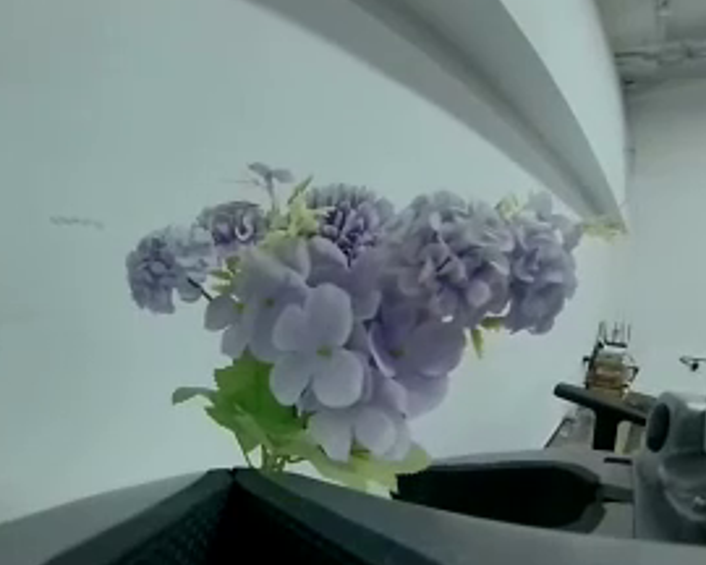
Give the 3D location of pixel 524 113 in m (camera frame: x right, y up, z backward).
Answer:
(0.536, 0.496, -1.177)

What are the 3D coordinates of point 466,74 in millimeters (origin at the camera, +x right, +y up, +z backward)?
(282, 471, -887)

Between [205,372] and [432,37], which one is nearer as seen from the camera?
[205,372]

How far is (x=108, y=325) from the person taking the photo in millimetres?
326

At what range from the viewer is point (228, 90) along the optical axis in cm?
40.8

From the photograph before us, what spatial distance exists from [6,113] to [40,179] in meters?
0.067

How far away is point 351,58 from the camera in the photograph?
570 millimetres

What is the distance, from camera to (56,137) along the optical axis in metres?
0.269

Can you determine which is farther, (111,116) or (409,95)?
(409,95)

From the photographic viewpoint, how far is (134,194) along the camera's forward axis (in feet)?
1.099

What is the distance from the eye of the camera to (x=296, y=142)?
0.495 m

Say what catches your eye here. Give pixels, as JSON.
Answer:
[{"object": "flowers", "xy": [362, 312]}]

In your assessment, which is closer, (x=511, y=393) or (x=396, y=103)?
(x=396, y=103)

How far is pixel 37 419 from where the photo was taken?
275 millimetres

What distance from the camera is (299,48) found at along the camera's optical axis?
1.599ft

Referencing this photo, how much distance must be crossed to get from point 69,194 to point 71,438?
0.242 m

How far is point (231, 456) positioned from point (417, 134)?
0.619 m

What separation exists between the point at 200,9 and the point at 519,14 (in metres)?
0.619
